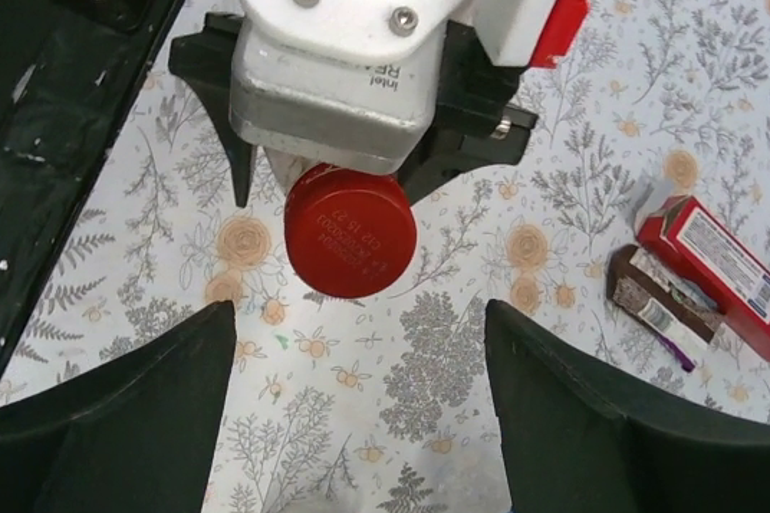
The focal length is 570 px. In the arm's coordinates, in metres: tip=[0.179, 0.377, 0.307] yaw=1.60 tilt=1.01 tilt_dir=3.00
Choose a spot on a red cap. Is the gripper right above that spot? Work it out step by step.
Red cap: pixel (349, 222)
Going straight down, the gripper lands at: (262, 308)
Offset right in the image ≈ 0.000 m
Offset up in the image ≈ 0.026 m
Image right, in the arm's axes = (cos(yaw), sin(yaw)) = (cos(1.60), sin(1.60)) = (-0.029, 1.000)
Image up, in the arm's axes = (-sin(yaw), cos(yaw)) = (-1.000, -0.029)
Move = offset right × image right + offset up × image up = 0.000 × (-0.029, 1.000) + 0.026 × (-1.000, -0.029) = (-0.026, -0.001) m
New position = tip + move = (0.179, 0.377) + (-0.026, -0.001) = (0.153, 0.376) m
Length of the move = √((-0.026)² + (-0.001)²) = 0.026 m
Lined up (within 0.02 m)? 0.026 ≥ 0.02, so no
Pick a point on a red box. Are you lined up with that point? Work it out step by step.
Red box: pixel (681, 232)
Going straight down, the gripper lands at: (262, 308)
Offset right in the image ≈ 0.348 m
Offset up in the image ≈ 0.065 m
Image right, in the arm's axes = (cos(yaw), sin(yaw)) = (cos(1.60), sin(1.60)) = (-0.029, 1.000)
Image up, in the arm's axes = (-sin(yaw), cos(yaw)) = (-1.000, -0.029)
Move = offset right × image right + offset up × image up = 0.348 × (-0.029, 1.000) + 0.065 × (-1.000, -0.029) = (-0.075, 0.346) m
New position = tip + move = (0.179, 0.377) + (-0.075, 0.346) = (0.104, 0.723) m
Length of the move = √((-0.075)² + 0.346²) = 0.354 m
Lined up (within 0.02 m)? 0.354 ≥ 0.02, so no
